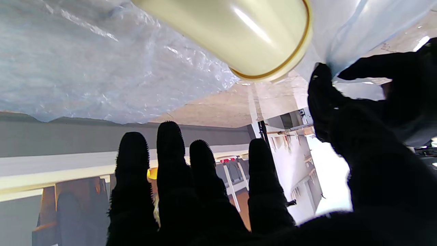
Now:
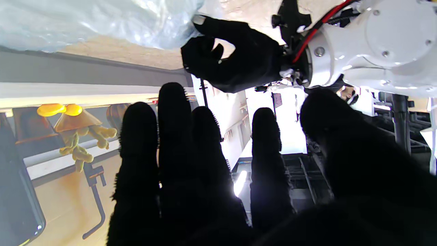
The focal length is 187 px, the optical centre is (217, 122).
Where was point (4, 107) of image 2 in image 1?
[104, 174]
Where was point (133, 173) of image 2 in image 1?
on the gripper
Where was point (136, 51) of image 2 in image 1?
[209, 115]
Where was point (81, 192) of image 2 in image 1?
out of view
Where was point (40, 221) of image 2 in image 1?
out of view
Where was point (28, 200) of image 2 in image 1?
out of view
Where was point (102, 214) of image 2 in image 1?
out of view
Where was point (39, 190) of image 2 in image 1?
out of view
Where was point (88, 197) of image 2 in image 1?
out of view
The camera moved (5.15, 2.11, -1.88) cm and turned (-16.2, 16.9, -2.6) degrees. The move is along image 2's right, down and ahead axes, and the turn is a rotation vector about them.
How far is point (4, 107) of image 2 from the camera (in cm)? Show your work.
In image 1: (104, 174)
Lens distortion: too large to triangulate
Depth by eye ≈ 35.2 cm
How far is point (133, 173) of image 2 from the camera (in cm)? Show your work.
In image 1: it moves with the camera, so can't triangulate
Depth by eye ≈ 7.8 cm
